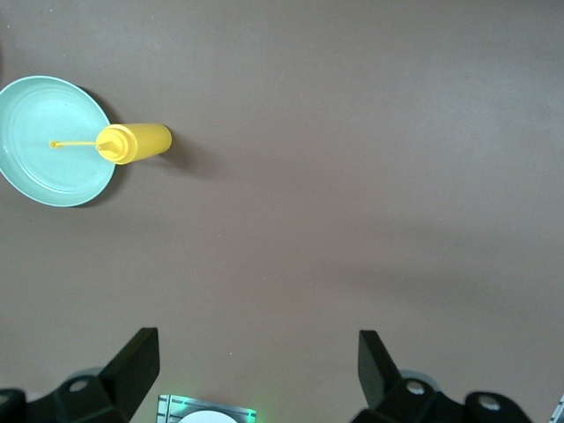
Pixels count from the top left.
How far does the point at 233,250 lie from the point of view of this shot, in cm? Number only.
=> 58.4
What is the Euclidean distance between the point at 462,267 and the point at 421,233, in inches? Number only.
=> 3.9
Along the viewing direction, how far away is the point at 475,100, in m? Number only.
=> 0.511
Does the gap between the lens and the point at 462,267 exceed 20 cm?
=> Yes
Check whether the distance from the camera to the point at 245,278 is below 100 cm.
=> Yes
